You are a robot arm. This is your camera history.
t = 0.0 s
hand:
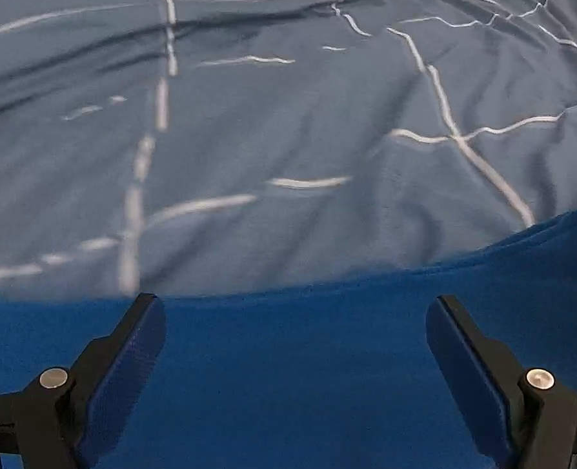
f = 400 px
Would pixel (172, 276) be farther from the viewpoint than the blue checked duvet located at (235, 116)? no
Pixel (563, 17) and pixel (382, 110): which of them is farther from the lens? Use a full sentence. Of pixel (563, 17) and pixel (382, 110), the more distant from the viewpoint is pixel (563, 17).
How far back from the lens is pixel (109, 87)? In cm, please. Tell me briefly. The range from the camera to pixel (109, 87) is 48.8 cm.
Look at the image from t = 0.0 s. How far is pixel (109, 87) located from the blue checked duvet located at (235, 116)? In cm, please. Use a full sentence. The blue checked duvet located at (235, 116) lies at a distance from pixel (109, 87) of about 24.9 cm.
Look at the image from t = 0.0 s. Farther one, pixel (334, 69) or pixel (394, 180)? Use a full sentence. Of pixel (334, 69) and pixel (394, 180), the more remote from the camera is pixel (334, 69).
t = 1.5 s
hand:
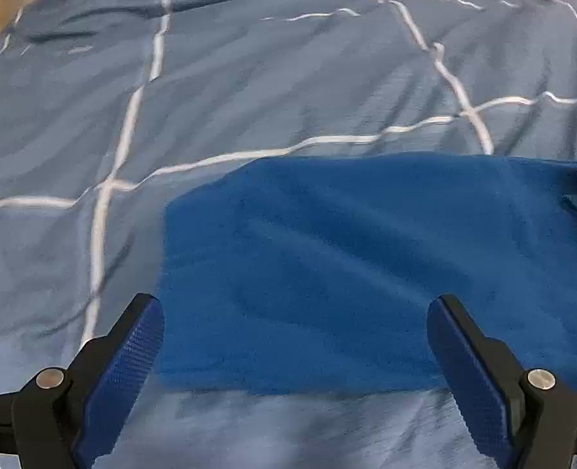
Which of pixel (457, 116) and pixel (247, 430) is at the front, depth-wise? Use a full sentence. Between pixel (457, 116) and pixel (247, 430), the one more in the foreground is pixel (247, 430).
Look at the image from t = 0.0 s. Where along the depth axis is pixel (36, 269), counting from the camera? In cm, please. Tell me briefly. The distance from the camera to pixel (36, 269) is 27.3 cm.
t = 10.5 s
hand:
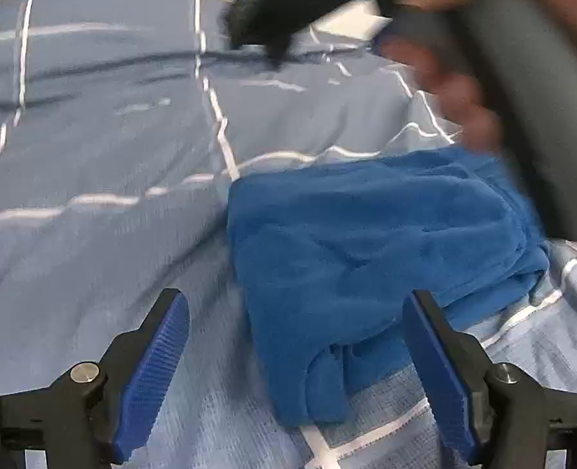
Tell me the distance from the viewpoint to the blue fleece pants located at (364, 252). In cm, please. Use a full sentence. The distance from the camera to the blue fleece pants located at (364, 252) is 24.8 cm.
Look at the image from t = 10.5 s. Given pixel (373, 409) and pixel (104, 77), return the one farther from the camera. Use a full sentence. Between pixel (373, 409) and pixel (104, 77), the more distant from the lens is pixel (104, 77).
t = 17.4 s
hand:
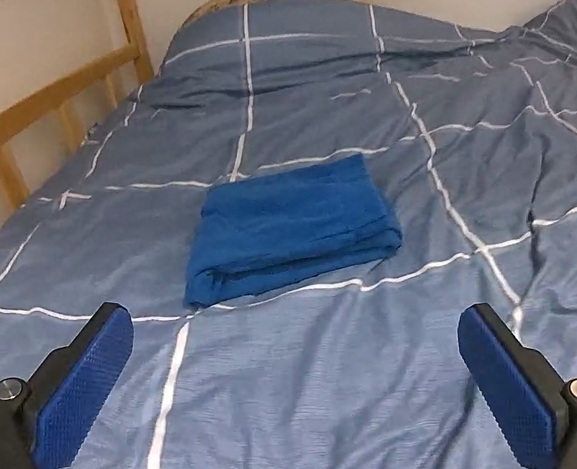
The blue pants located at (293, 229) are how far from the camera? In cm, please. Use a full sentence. The distance from the camera to the blue pants located at (293, 229) is 42.6 cm.
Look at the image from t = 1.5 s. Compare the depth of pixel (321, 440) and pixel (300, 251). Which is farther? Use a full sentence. In terms of distance to the camera, between pixel (321, 440) and pixel (300, 251) the larger belongs to pixel (300, 251).
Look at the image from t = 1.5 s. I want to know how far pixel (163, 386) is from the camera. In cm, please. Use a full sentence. Seen from the camera, pixel (163, 386) lies at a depth of 21.7 cm.
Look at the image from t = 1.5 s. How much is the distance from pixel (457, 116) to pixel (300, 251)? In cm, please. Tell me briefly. As the crow flies, pixel (457, 116) to pixel (300, 251) is 20.7 cm.
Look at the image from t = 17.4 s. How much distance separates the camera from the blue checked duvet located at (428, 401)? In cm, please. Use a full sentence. Looking through the camera, the blue checked duvet located at (428, 401) is about 26.5 cm away.
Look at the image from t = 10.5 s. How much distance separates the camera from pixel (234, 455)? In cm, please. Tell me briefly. The camera is separated from pixel (234, 455) by 16.9 cm.
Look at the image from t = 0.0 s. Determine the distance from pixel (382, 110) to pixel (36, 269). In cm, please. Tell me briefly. Straight-line distance, pixel (382, 110) to pixel (36, 269): 34.5 cm.
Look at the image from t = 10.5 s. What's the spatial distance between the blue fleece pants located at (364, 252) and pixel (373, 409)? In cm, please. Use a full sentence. From the blue fleece pants located at (364, 252) to pixel (373, 409) it is 9.9 cm.
